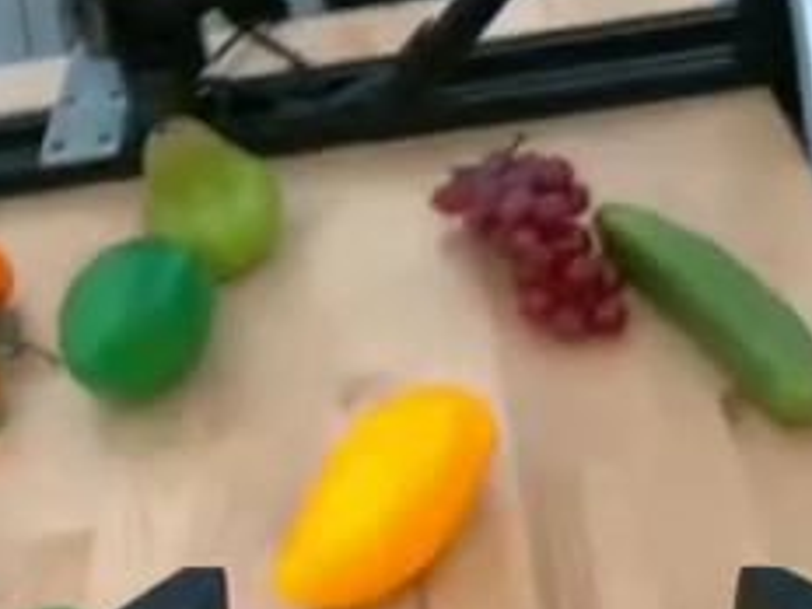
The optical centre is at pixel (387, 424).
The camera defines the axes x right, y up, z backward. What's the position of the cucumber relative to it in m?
(0.140, 0.066, -0.515)
